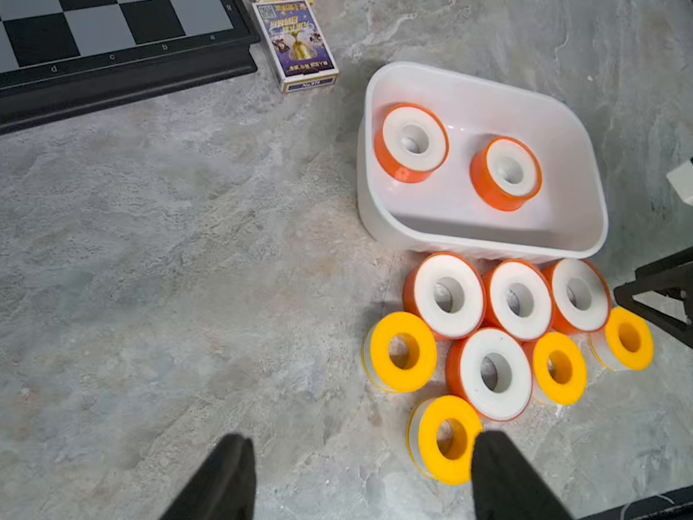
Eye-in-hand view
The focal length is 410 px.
Prompt: Suppose the orange-sided roll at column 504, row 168 moved straight down the image without any sideways drift. Would it end up in the right half of the frame?
Response: Yes.

Prompt: Someone who gets it right says the orange-sided roll is on which side of the gripper in the camera view, left or right?
Response: Right.

